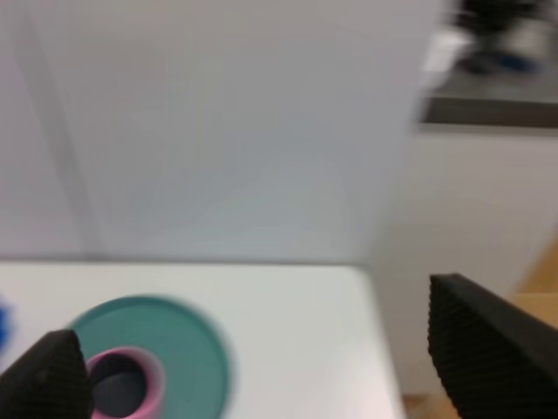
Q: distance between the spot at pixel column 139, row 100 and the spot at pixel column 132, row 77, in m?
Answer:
Approximately 0.028 metres.
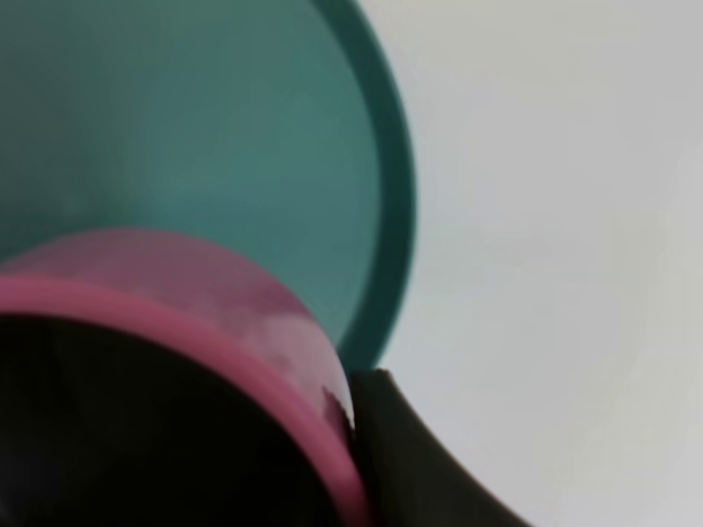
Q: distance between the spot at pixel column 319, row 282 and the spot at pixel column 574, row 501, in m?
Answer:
Approximately 0.116 metres.
